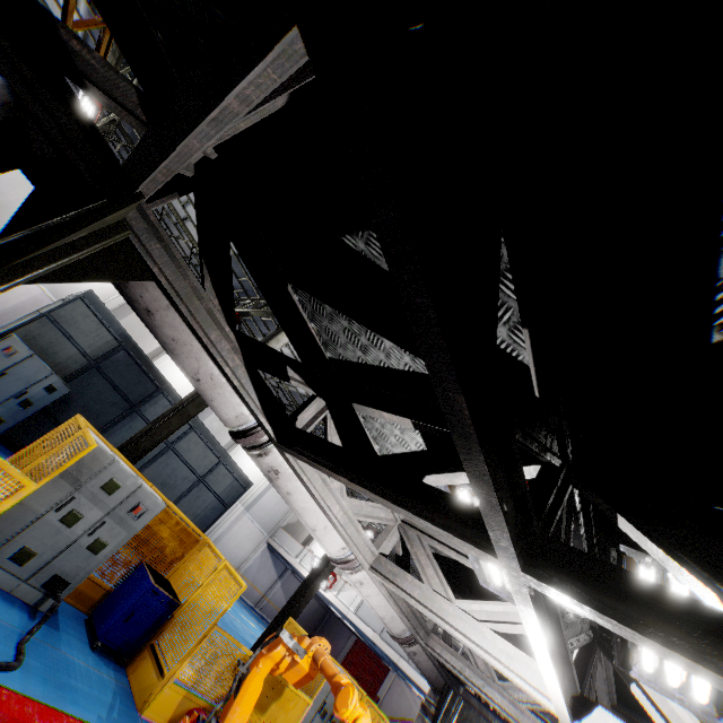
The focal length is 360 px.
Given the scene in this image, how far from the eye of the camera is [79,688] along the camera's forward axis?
5172 mm

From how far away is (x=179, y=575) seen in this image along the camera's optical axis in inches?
310

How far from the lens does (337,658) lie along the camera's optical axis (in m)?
30.7

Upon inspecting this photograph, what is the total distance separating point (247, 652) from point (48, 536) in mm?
4261

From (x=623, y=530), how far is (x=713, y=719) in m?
1.72

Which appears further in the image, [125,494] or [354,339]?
[125,494]

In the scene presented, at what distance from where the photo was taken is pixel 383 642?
1950cm

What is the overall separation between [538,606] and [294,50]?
97.0 inches

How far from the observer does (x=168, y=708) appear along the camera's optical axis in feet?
20.3

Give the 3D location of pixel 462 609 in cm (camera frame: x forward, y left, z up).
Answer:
(330, -92, -227)

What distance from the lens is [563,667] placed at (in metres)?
2.31

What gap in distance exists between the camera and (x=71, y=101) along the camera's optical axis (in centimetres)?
189

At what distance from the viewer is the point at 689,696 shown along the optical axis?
2.18m

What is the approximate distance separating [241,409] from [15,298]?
21.7m

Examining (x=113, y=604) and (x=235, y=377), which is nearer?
(x=235, y=377)

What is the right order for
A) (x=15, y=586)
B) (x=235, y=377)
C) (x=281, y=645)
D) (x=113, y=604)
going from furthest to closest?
(x=113, y=604)
(x=15, y=586)
(x=281, y=645)
(x=235, y=377)

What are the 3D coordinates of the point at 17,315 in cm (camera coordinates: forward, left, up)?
(1753, 1668, 222)

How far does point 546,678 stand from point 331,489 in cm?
201

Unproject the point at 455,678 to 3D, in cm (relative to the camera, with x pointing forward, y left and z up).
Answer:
(571, -149, -500)

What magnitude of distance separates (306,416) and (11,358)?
458 inches

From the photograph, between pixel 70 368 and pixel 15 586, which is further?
pixel 70 368

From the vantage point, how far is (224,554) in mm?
26250

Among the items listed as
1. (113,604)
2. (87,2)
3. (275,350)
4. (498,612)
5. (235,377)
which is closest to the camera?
(235,377)
